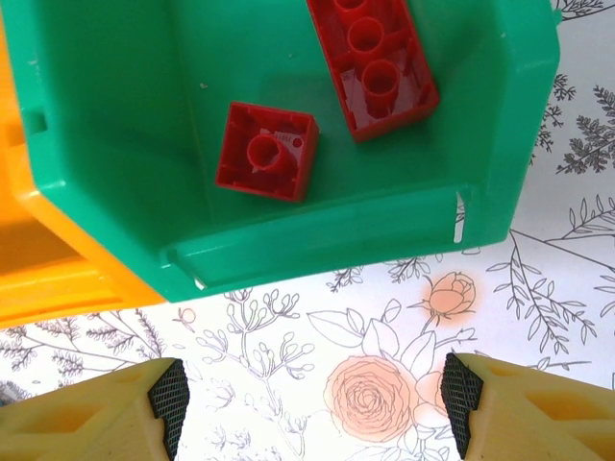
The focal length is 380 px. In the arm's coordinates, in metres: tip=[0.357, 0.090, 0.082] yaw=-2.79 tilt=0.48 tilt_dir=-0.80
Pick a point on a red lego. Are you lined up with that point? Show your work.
Red lego: at (381, 74)
Spot straight below the gripper: (346, 313)
Error right in the picture: about 0.017 m
Error up in the picture: about 0.090 m
Picture right, in the arm's axes = (cos(yaw), sin(yaw)) = (cos(-2.79), sin(-2.79)) = (-0.939, -0.344)
Picture up, in the arm's axes = (-sin(yaw), cos(yaw)) = (0.344, -0.939)
Move = error right * picture right + error up * picture up = 0.017 * (-0.939, -0.344) + 0.090 * (0.344, -0.939) = (0.015, -0.090) m
Target = tip + move = (0.357, 0.090) + (0.015, -0.090) = (0.372, 0.000) m
Distance to move = sqrt(0.015^2 + (-0.090)^2) = 0.091 m
Lined up (within 0.02 m)? 0.091 >= 0.02, so no
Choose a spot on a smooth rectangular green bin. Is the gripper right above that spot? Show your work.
Smooth rectangular green bin: at (129, 84)
Spot straight below the gripper: (346, 313)
Error right in the picture: about -0.065 m
Error up in the picture: about 0.085 m
Picture right, in the arm's axes = (cos(yaw), sin(yaw)) = (cos(-2.79), sin(-2.79)) = (-0.939, -0.344)
Picture up, in the arm's axes = (-sin(yaw), cos(yaw)) = (0.344, -0.939)
Move = error right * picture right + error up * picture up = -0.065 * (-0.939, -0.344) + 0.085 * (0.344, -0.939) = (0.090, -0.057) m
Target = tip + move = (0.357, 0.090) + (0.090, -0.057) = (0.447, 0.033) m
Distance to move = sqrt(0.090^2 + (-0.057)^2) = 0.107 m
Lined up (within 0.02 m)? 0.107 >= 0.02, so no
